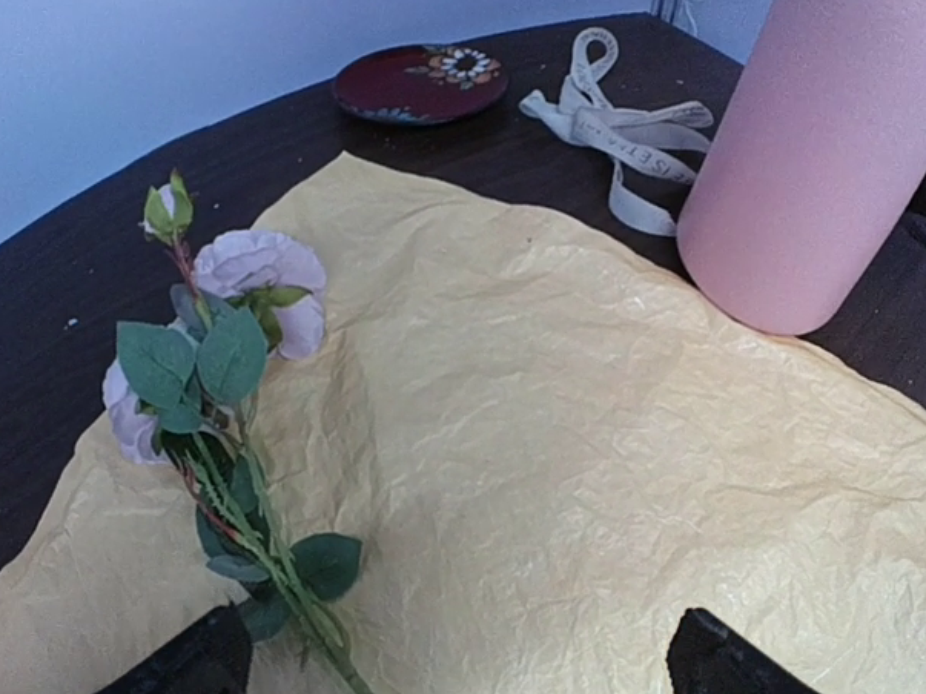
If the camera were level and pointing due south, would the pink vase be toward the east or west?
west
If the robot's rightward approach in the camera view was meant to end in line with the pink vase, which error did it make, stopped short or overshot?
stopped short
